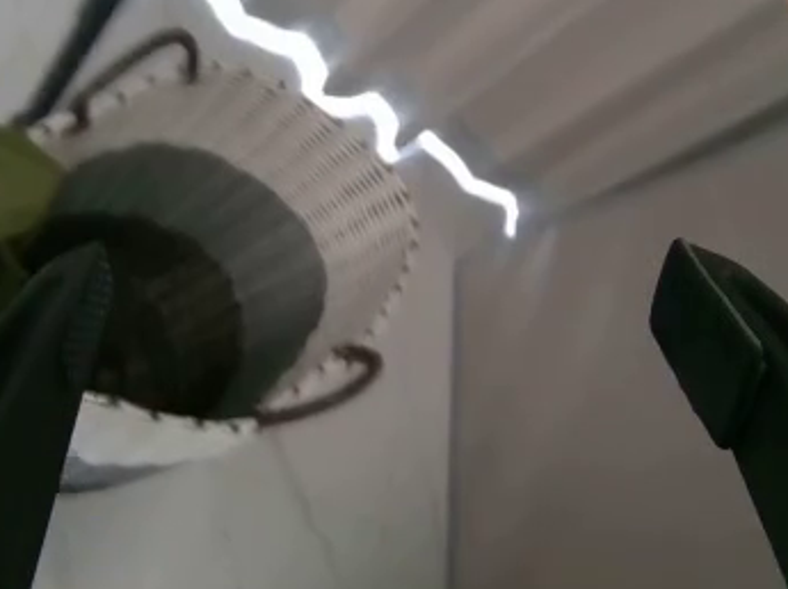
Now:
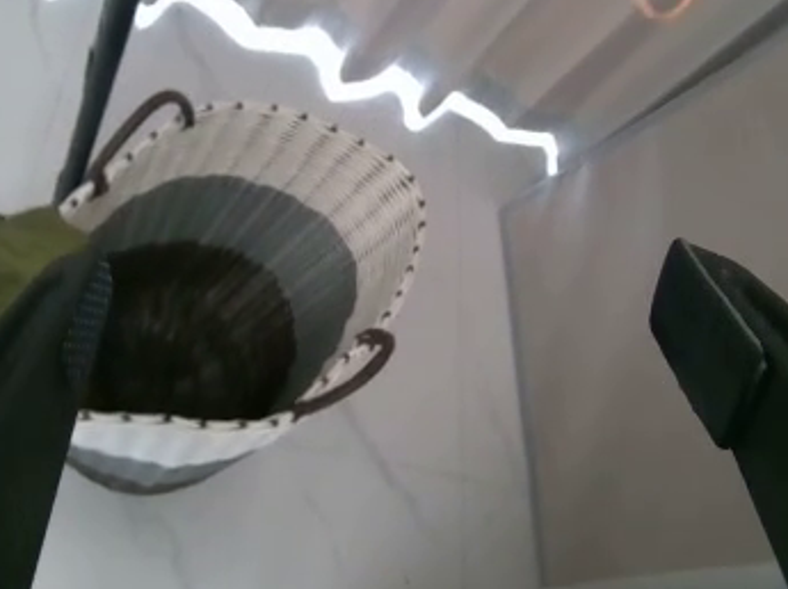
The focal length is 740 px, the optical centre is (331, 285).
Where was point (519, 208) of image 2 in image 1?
[475, 263]
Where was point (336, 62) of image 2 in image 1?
[321, 72]
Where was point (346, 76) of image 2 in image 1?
[328, 88]
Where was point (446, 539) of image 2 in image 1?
out of view
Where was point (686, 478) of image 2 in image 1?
[618, 562]
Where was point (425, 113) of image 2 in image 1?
[399, 146]
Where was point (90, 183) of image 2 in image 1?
[68, 115]
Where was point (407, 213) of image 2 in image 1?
[397, 231]
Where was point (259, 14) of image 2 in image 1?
[251, 4]
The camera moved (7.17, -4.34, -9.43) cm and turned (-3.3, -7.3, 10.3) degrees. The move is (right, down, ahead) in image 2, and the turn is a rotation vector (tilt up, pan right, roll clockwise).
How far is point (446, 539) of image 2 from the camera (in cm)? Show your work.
Same point in image 1: out of view, so can't triangulate
Depth by eye ≈ 124.4 cm
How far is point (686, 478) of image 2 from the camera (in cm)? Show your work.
Same point in image 1: (618, 562)
Lens distortion: small
Without the rotation = (618, 562) rotated by (3.3, 7.3, -10.3) degrees = (770, 464)
Disparity in x = 770 - 686 = 84 px
Pixels from centre = 770 - 331 = 439 px
Depth = (focal length · move right - pixels from centre · move ahead) / disparity = (740 · 7.17 - 439 · (-9.43)) / 84 = (5305.8 - (-4139.77)) / 84 = 9445.57 / 84 = 112.4 cm
